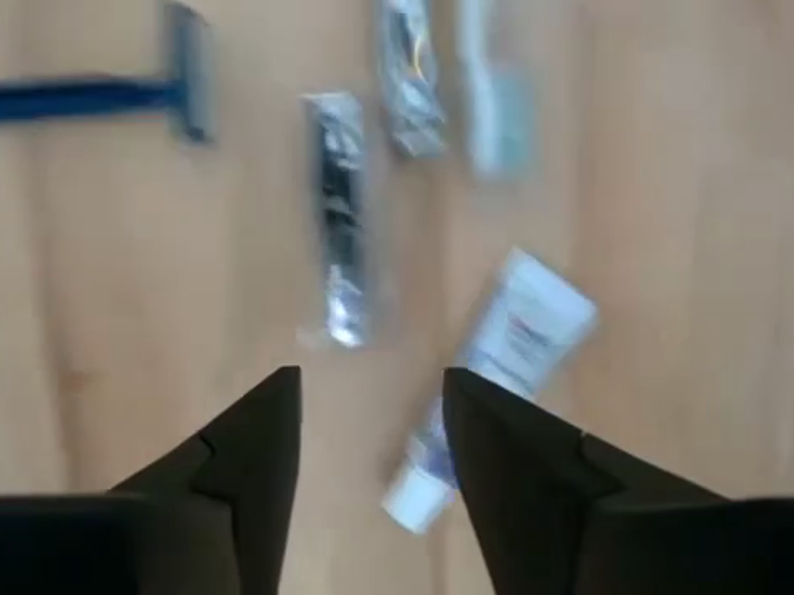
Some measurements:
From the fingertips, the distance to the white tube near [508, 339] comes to 9.1 centimeters.
